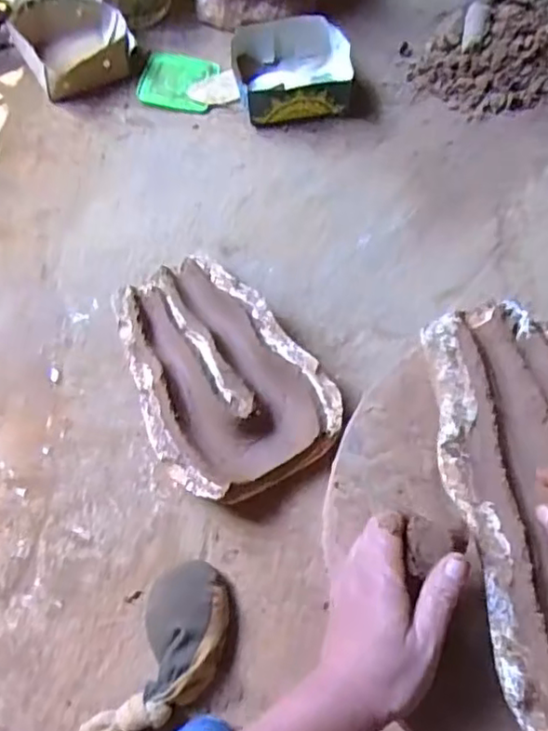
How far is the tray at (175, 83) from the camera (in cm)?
114.2
